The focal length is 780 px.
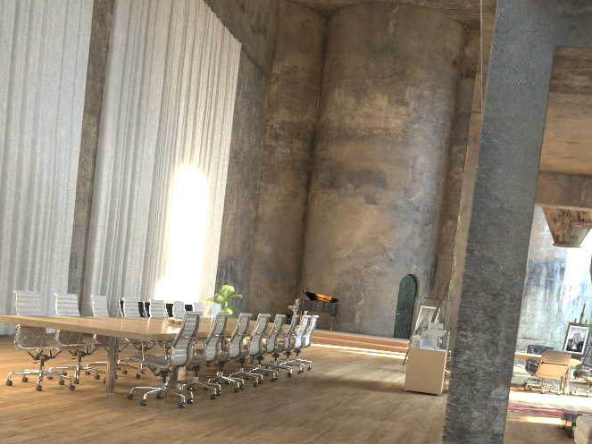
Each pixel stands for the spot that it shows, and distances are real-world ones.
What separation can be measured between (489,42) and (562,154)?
469cm

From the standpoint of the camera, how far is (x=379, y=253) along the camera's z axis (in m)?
27.2

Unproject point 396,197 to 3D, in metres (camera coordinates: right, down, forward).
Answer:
(3.44, -0.81, 27.37)

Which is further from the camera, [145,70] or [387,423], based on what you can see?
[145,70]

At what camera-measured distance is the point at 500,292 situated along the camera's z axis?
18.4 feet

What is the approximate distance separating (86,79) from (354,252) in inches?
512

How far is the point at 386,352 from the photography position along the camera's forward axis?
76.5 ft

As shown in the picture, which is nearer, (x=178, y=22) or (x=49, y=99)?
(x=49, y=99)

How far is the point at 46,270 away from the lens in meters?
15.2

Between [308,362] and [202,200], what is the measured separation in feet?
30.2

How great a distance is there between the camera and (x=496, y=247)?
18.6ft

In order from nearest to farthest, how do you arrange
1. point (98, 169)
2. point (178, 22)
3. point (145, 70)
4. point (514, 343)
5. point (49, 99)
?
1. point (514, 343)
2. point (49, 99)
3. point (98, 169)
4. point (145, 70)
5. point (178, 22)

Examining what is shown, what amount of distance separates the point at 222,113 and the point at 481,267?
18.8 m

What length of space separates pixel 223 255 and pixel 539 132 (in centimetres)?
2018

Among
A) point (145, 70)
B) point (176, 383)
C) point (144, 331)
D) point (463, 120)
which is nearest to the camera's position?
point (144, 331)

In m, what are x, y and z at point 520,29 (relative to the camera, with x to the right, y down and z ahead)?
(1.60, -1.36, 5.81)

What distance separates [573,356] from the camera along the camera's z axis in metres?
21.3

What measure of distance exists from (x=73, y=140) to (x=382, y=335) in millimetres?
14181

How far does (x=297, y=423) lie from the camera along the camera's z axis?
7963 mm

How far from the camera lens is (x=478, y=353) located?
18.3ft

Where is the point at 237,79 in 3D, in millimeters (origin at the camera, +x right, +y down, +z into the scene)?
(-1745, -4272, 25556)

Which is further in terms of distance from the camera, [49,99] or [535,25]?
[49,99]

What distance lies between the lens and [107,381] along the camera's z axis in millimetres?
8765
